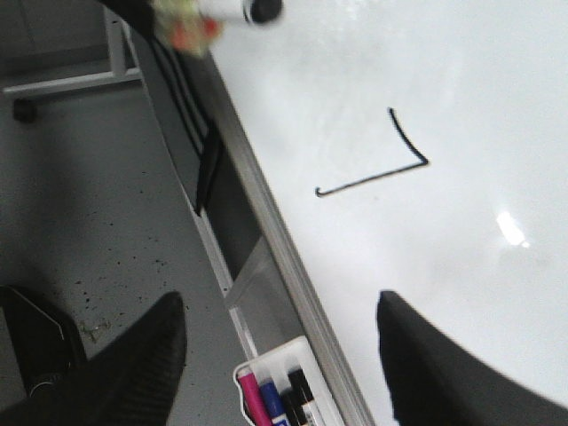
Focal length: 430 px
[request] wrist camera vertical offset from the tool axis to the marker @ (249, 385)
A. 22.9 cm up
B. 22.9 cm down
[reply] B
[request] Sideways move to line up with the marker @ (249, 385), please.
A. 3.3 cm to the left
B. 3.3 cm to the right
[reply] A
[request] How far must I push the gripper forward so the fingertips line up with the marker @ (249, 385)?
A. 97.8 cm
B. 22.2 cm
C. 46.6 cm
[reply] B
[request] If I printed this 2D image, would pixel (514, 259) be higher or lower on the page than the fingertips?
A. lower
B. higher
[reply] B
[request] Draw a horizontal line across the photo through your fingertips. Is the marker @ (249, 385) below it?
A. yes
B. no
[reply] A
